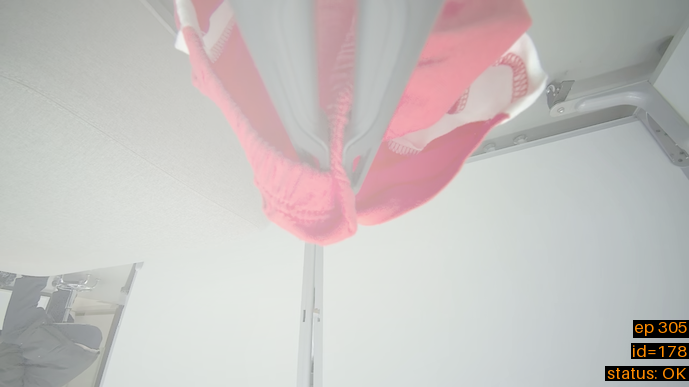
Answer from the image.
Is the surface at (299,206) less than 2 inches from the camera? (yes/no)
no
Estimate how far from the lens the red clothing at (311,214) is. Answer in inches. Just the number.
3.3
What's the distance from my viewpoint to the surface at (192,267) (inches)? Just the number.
43.7
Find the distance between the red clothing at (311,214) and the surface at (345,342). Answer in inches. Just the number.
29.6
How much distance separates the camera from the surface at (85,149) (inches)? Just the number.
13.4
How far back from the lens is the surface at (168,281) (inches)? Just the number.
44.7
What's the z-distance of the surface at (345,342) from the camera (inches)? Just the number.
28.7
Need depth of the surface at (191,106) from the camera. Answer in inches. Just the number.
17.1
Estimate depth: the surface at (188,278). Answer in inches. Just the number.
43.1
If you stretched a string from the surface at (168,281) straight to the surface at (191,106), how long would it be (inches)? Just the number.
39.4
